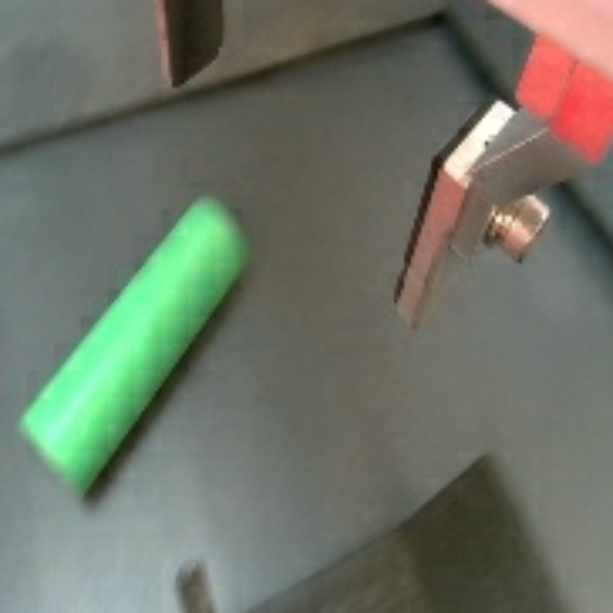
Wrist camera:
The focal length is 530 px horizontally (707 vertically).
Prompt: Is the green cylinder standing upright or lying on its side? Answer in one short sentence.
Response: It is lying on its side.

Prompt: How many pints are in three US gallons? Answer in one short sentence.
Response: There are 24 US pints in three US gallons.

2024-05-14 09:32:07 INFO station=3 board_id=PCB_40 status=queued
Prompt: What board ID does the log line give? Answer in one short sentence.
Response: The board ID is PCB_40.

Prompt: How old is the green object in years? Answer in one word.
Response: Unknown

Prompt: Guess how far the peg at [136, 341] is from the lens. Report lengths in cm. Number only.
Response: 20.2

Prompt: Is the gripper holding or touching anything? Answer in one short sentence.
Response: No, the gripper isn't holding or touching anything.

